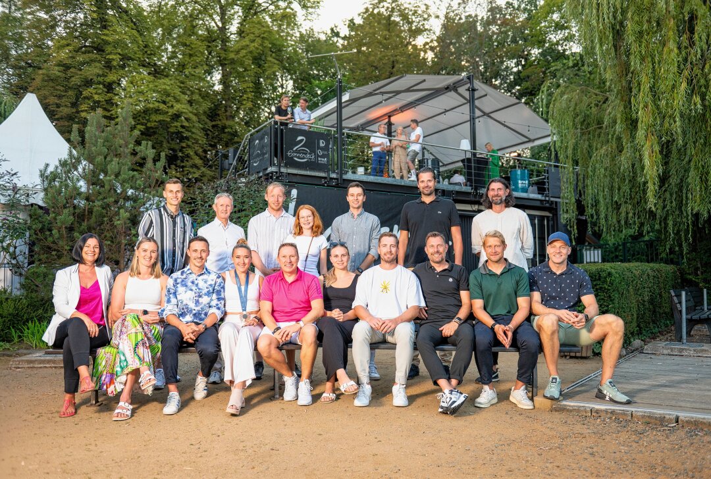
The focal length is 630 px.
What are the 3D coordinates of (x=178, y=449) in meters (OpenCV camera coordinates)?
(-1.17, 1.38, 4.13)

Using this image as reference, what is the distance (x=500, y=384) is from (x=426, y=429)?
179cm

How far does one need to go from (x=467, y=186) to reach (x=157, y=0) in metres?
15.8

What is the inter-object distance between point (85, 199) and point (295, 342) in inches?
212

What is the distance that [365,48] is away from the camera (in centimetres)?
2883

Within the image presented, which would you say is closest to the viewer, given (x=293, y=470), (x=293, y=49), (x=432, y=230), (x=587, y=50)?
(x=293, y=470)

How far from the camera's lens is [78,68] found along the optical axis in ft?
72.0

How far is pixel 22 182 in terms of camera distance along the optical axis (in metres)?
11.2

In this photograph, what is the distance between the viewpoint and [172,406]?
5059 millimetres

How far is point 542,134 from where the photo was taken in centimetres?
1745

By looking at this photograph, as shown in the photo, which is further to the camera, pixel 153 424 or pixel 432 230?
pixel 432 230

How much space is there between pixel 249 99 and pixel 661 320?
60.6 ft

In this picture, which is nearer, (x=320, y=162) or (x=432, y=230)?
(x=432, y=230)

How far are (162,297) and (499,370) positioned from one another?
12.4 ft

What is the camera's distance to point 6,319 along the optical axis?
9.22m

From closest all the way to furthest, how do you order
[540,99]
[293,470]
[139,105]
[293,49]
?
[293,470]
[540,99]
[139,105]
[293,49]

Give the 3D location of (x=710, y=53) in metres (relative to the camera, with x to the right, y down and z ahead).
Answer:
(4.31, -2.26, 7.63)

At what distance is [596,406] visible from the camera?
4895mm

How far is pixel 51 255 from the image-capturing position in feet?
30.6

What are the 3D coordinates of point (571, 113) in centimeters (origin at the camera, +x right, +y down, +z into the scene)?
(363, -212, 1058)

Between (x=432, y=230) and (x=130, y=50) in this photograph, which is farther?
(x=130, y=50)

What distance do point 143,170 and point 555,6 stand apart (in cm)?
2041

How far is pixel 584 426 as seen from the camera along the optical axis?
15.1 feet
